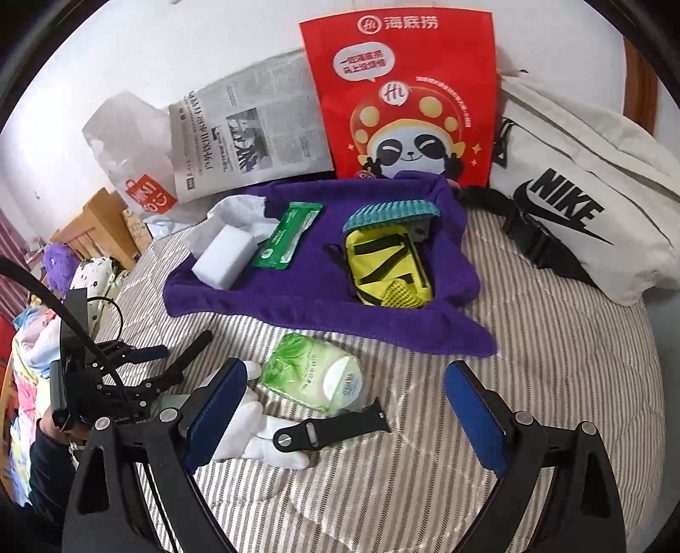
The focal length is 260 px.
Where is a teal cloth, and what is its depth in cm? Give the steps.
Position in the image: (391, 213)
Edge pixels: (345, 221), (436, 204)
Apparent size = √((436 - 345)² + (221 - 204)²) = 93 px
True size ≈ 9.0 cm
Depth = focal length · true size / apparent size = 260 · 9.0 / 93 = 25.2 cm
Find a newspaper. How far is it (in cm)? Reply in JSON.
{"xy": [251, 132], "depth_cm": 33.0}
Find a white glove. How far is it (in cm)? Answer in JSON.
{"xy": [251, 430], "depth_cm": 18.8}
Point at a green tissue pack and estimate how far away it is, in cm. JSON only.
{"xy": [315, 377], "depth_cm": 20.7}
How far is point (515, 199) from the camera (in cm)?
26.7
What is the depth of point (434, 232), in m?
0.282
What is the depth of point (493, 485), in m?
0.137
